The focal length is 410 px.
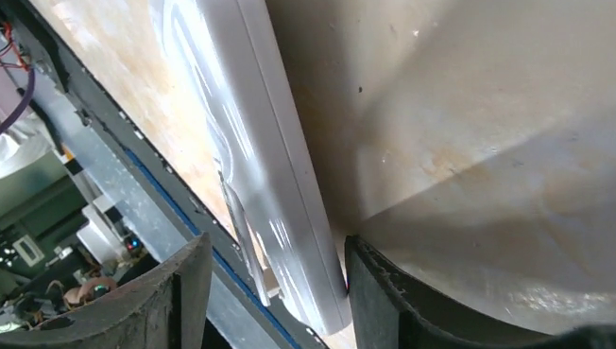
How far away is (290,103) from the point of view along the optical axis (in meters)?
0.098

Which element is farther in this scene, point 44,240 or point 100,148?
point 44,240

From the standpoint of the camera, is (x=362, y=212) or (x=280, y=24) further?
(x=362, y=212)

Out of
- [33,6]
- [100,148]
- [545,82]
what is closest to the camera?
[545,82]

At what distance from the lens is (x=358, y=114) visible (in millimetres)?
103

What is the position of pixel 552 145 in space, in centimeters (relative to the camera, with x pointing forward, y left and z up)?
(7.2, -4.2, 0.5)

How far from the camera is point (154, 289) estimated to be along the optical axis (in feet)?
0.294

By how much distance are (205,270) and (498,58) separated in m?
0.105

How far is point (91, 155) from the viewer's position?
0.534 metres

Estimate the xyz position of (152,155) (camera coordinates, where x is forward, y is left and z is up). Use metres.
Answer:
(0.298, 0.115, 0.014)

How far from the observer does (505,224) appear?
0.090m

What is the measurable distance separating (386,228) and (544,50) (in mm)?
74

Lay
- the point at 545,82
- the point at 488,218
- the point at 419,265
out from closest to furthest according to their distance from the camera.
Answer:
the point at 545,82 < the point at 488,218 < the point at 419,265

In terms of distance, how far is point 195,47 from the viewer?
0.292 feet

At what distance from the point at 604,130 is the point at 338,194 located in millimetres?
81

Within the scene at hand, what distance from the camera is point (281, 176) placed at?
10.6 cm

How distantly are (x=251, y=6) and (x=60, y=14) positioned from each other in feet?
0.755

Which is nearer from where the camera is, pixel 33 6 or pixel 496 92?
pixel 496 92

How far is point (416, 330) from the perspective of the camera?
0.072 meters

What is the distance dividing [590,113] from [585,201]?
0.71 inches

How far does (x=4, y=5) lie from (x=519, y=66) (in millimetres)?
386

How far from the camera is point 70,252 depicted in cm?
99.1

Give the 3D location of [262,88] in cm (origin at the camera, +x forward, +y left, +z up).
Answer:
(9.3, 1.1, 1.9)
